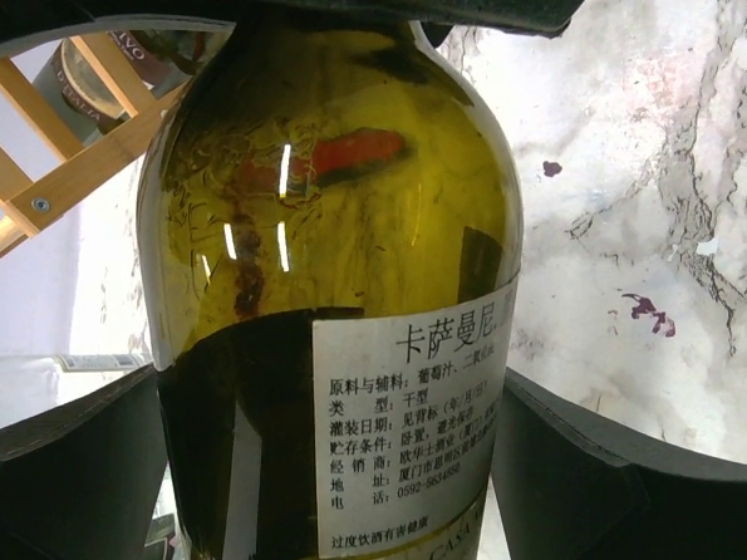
If someone who confuses left with right were asked to point at the object on the left here, which would they point at, the wine bottle at pixel (x=329, y=225) or the rack slat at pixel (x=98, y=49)? -> the wine bottle
If this photo were mirrored left-to-right, would the wine bottle at pixel (x=329, y=225) appear on the right or left of the rack slat? -> left
Towing the wine bottle at pixel (x=329, y=225) and the rack slat away from the lens together, is the wine bottle at pixel (x=329, y=225) the trailing one? -> yes
Compared with the wine bottle at pixel (x=329, y=225), does the rack slat have more room between it and the photo's top edge? -> no
With x increasing rightward, is the step dx from the image centre to the wine rack at pixel (x=32, y=204) positive? -> no
